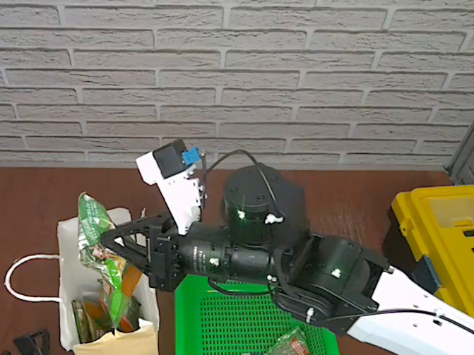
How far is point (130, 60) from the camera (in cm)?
104.4
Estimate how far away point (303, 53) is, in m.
1.037
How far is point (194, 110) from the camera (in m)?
1.144
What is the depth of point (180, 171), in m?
0.509
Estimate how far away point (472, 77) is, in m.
1.074
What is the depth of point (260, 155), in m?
1.245
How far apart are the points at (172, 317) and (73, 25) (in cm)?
58.7
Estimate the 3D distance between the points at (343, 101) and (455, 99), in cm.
24.3
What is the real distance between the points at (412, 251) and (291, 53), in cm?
45.4
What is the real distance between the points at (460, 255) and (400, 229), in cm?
11.7
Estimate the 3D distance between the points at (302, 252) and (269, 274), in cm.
4.0
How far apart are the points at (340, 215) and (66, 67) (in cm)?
67.3
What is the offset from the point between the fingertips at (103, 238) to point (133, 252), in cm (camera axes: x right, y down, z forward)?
3.4, 1.5, -0.4
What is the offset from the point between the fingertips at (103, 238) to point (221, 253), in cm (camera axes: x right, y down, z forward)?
13.0, 1.2, -6.0
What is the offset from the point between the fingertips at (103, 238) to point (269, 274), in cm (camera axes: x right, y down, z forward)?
17.5, 3.1, -8.5
